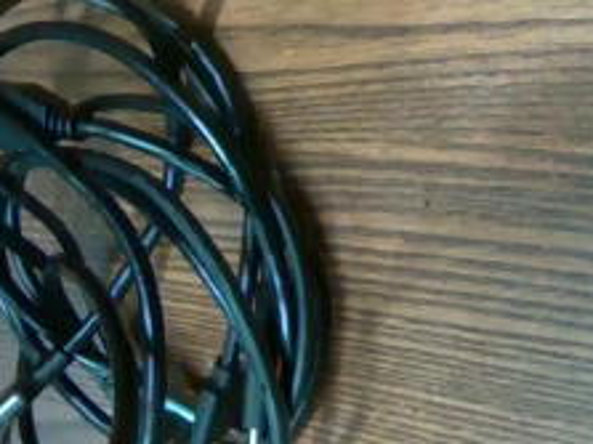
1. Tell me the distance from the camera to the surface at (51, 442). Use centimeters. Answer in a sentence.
By my estimate, the surface at (51, 442) is 34.9 centimetres from the camera.
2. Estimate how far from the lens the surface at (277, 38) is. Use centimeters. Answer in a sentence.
The surface at (277, 38) appears at a camera distance of 19.3 centimetres.
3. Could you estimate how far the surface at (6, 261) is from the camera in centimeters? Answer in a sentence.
From where the picture was taken, the surface at (6, 261) is about 26.1 centimetres away.
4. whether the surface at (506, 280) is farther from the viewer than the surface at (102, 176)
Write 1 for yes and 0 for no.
0
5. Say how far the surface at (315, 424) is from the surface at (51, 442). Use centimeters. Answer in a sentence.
The distance from the surface at (315, 424) to the surface at (51, 442) is 14.9 centimetres.
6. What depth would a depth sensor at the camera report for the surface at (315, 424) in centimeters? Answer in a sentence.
The image puts the surface at (315, 424) at a depth of 23.8 centimetres.
